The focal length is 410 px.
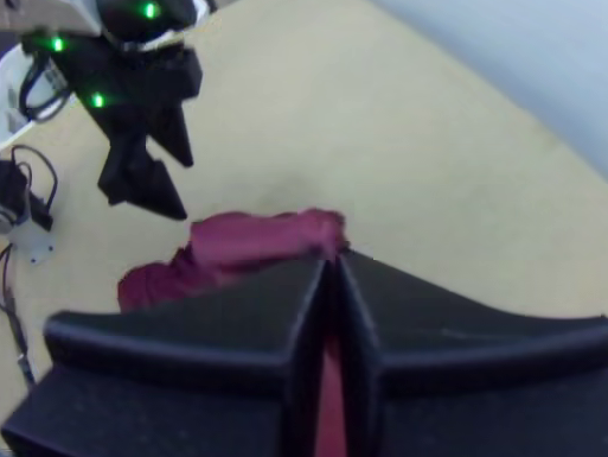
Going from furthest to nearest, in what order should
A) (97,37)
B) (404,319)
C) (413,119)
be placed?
1. (413,119)
2. (97,37)
3. (404,319)

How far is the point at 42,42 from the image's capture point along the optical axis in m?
0.229

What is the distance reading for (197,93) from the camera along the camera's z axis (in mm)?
305

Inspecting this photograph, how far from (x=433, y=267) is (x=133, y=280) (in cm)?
32.4

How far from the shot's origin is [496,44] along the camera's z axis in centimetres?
49.6

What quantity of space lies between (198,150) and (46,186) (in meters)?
0.286

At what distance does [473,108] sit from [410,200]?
170 mm

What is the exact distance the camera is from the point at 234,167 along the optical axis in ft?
1.718

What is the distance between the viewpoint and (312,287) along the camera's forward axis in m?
0.074

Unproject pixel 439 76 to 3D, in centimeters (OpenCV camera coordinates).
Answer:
(19.5, -21.5, 53.5)

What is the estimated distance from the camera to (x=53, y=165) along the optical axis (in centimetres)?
59.4

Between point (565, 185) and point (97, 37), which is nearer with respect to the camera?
point (97, 37)

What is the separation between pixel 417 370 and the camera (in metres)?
0.039

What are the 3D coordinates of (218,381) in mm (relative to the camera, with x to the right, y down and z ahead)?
(-9, 17, 42)

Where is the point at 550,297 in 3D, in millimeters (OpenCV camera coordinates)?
(259, 85, 377)

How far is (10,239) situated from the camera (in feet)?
1.606

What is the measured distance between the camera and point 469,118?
49.4cm

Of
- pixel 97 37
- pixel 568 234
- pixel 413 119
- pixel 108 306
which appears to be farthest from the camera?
pixel 413 119

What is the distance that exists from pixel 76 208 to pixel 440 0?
2.101 ft

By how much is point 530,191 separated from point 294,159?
0.976 feet

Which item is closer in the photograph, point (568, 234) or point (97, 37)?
point (97, 37)

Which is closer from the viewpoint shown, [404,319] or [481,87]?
[404,319]

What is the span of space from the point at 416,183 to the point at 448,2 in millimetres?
301
